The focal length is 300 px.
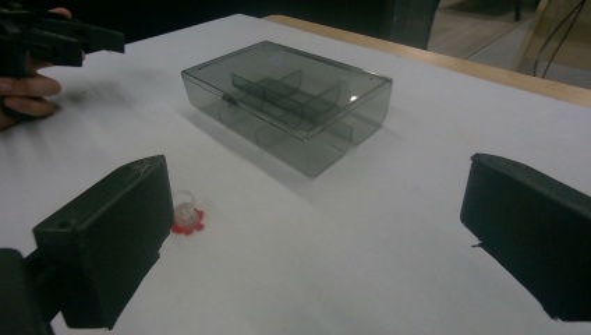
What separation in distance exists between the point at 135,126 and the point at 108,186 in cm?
30.0

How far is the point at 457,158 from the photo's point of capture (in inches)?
10.61

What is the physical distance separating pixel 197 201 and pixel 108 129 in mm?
171

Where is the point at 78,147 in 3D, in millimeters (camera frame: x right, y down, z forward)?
(-221, -20, 308)

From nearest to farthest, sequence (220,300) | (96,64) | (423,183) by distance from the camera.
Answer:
(220,300) < (423,183) < (96,64)

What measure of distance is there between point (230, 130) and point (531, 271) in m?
0.28

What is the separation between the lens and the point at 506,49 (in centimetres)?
211.3

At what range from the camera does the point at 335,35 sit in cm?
59.0

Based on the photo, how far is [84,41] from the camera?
1.142 feet

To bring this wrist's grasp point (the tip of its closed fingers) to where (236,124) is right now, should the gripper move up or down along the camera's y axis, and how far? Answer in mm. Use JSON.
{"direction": "up", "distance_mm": 47}

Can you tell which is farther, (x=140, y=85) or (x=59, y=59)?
(x=140, y=85)

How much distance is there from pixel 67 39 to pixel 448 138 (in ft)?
1.20

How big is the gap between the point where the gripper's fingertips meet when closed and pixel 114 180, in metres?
0.07

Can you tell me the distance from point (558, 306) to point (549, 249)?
0.49 inches

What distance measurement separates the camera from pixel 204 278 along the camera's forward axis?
0.19m

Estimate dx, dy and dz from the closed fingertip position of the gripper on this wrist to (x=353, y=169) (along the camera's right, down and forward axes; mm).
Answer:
(42, -5, 152)

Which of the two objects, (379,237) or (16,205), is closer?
(379,237)

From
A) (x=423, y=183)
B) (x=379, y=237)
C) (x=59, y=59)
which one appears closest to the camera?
(x=379, y=237)

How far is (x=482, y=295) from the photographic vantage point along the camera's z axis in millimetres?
175

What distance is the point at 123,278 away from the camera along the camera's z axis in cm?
6.6

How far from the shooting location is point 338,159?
275mm

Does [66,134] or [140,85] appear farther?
[140,85]

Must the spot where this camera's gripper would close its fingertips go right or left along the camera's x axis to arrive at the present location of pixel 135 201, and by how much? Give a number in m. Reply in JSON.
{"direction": "left", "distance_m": 0.046}

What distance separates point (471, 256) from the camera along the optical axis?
195 millimetres

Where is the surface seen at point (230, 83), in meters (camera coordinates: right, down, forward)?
(-0.078, -0.102, 0.367)

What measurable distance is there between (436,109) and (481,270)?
0.20 meters

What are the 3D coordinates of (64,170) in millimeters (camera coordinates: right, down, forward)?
(-215, 3, 281)
